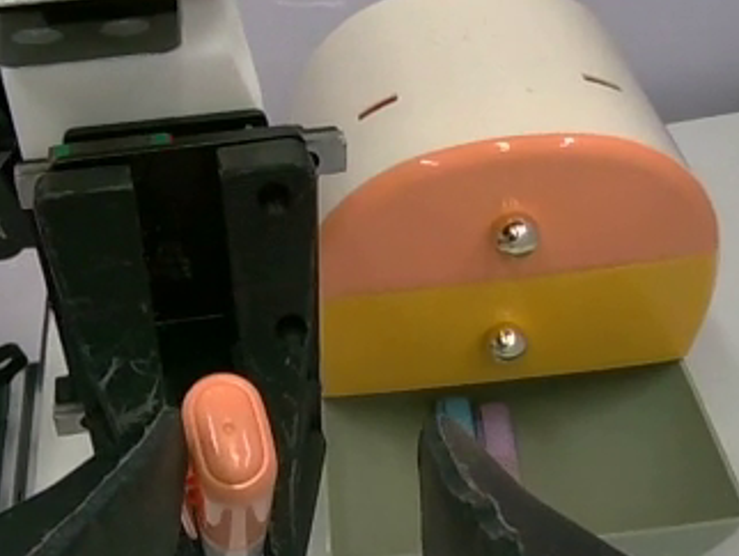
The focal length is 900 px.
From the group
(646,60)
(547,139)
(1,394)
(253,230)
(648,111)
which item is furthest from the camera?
(646,60)

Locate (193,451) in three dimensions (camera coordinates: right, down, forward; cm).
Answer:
(-3.0, 2.9, 14.9)

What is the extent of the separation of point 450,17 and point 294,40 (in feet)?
0.936

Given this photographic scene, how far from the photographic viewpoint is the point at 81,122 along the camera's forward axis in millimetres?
214

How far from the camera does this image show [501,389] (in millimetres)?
584

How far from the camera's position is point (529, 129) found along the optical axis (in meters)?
0.422

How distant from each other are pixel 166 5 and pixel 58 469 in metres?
0.496

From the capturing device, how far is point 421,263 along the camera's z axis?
453 millimetres

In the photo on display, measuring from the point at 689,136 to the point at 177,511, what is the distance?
0.776 metres

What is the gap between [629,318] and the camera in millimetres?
493

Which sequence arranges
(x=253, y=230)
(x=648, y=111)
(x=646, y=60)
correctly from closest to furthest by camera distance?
(x=253, y=230), (x=648, y=111), (x=646, y=60)

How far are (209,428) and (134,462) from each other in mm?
35

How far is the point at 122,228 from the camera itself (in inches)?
7.86

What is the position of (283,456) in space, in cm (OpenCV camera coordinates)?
(-2.1, 4.3, 21.2)

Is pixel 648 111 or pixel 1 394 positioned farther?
pixel 1 394

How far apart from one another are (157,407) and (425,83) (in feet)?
0.958

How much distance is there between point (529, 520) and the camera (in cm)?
9.7

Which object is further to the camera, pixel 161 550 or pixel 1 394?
pixel 1 394

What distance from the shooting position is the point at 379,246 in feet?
1.465

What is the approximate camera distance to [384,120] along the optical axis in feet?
1.485

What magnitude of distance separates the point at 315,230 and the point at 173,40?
53 millimetres

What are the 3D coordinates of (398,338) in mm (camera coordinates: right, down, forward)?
(15, 33, 485)
